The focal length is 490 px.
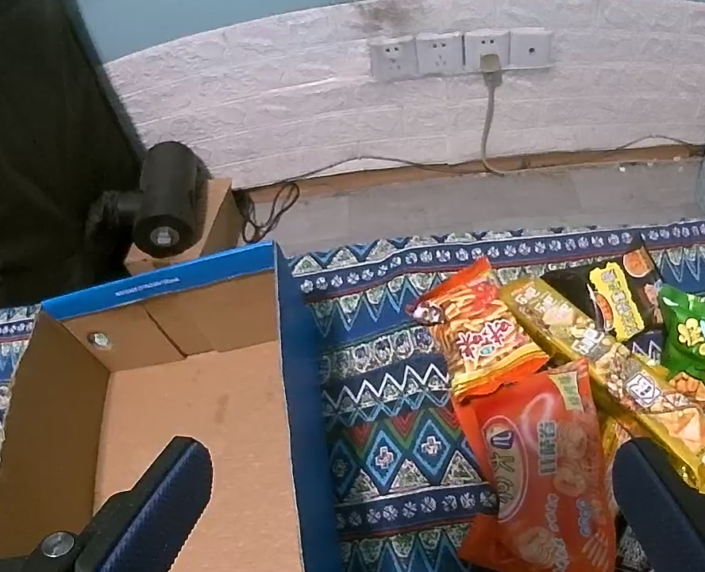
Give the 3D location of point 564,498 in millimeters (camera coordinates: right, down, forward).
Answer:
(119, 123, 242)

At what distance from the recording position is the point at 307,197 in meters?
1.06

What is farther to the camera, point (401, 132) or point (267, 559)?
point (401, 132)

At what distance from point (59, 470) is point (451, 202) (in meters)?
0.86

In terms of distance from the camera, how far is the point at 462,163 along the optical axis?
1.01 metres

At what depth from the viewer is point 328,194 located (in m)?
1.06

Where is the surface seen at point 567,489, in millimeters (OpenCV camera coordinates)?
(122, 118, 245)

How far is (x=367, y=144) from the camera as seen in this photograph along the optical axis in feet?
3.21

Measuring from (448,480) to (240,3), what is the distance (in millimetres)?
794

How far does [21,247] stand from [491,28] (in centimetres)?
85.7

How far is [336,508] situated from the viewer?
12.81 inches

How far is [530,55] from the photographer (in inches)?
31.44

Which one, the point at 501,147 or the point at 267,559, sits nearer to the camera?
the point at 267,559

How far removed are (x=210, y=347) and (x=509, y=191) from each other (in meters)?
0.77

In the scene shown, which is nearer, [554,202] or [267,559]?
[267,559]

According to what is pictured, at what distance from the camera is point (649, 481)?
3.11 inches

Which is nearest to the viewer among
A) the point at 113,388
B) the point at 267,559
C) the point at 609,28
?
the point at 267,559

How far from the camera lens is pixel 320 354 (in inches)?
16.01

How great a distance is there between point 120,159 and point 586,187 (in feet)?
3.18

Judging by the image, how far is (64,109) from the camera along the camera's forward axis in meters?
0.69

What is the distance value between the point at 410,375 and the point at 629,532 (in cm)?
19.7

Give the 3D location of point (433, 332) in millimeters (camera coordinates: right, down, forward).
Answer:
(60, 35, 363)

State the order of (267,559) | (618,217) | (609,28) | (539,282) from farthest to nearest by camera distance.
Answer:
(618,217), (609,28), (539,282), (267,559)
